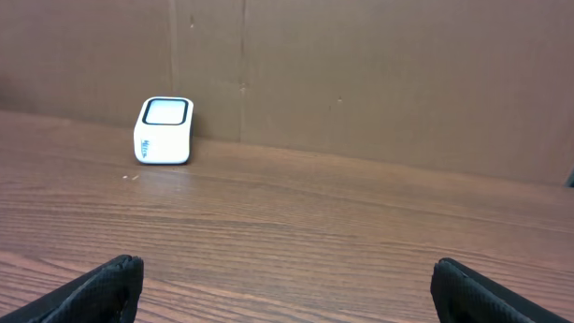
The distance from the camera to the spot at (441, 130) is 58 cm.
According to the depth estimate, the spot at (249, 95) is 61 cm from the camera.
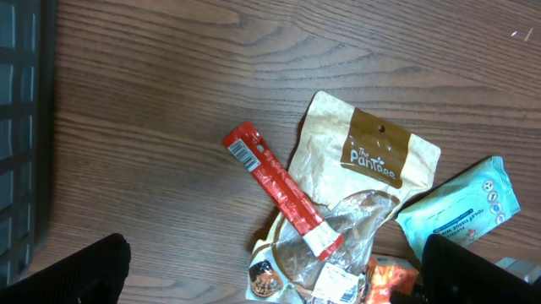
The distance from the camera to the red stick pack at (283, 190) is 27 cm.
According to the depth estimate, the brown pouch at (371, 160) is 26 cm from the camera.
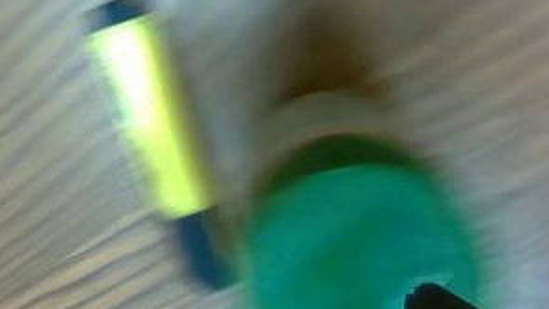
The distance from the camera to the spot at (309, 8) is 23 cm.
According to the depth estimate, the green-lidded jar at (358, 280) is 17 cm from the camera.
